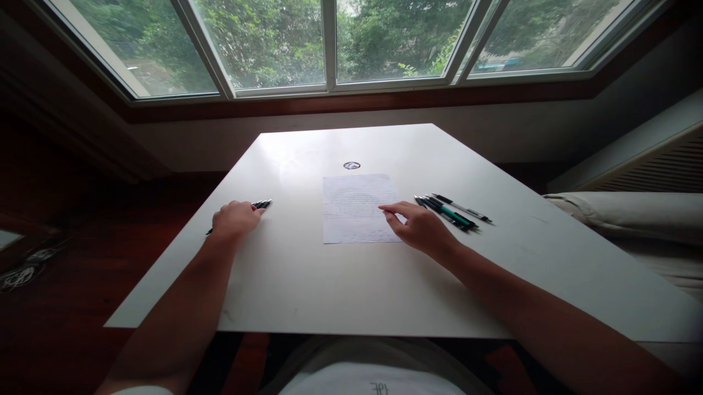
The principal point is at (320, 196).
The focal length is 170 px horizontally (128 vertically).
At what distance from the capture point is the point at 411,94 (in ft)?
3.684

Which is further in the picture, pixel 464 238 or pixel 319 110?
pixel 319 110

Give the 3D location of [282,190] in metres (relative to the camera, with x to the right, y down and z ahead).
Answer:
(-0.118, -0.023, 0.527)

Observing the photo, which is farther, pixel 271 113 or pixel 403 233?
pixel 271 113

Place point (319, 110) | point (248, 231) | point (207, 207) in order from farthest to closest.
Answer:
point (319, 110), point (207, 207), point (248, 231)

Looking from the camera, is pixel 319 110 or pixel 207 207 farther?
pixel 319 110

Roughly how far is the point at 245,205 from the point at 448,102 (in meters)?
1.541

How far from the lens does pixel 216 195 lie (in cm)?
54.5

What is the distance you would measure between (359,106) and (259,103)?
0.717 meters

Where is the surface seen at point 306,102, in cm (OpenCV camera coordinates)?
(-10.2, -88.5, 120.8)

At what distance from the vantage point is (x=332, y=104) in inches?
48.46

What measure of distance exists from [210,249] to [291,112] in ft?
4.638

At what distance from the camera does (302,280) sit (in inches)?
13.94

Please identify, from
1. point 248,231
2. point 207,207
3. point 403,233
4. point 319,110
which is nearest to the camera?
point 403,233

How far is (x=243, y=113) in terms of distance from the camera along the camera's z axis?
4.288 ft

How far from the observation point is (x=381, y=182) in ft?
1.710

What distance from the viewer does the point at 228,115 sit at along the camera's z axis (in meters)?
1.319

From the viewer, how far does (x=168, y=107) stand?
1.251 meters

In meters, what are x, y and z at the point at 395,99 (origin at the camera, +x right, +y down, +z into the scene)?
(0.513, -0.879, 1.173)

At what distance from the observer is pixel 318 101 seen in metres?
1.201

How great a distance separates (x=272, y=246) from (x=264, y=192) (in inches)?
9.28

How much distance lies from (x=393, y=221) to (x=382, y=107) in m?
1.360

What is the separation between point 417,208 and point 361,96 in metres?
1.273
